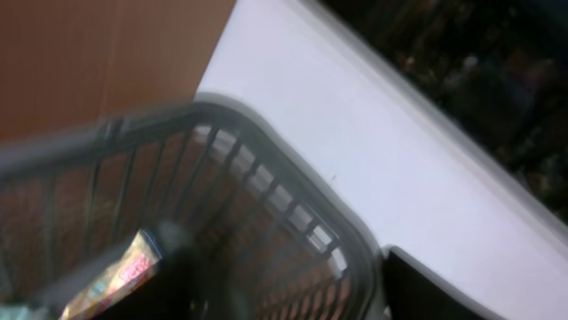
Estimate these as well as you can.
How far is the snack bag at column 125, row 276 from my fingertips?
41.8 centimetres.
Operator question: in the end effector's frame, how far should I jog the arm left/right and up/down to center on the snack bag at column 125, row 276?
23.4 centimetres left, then 26.1 centimetres down.
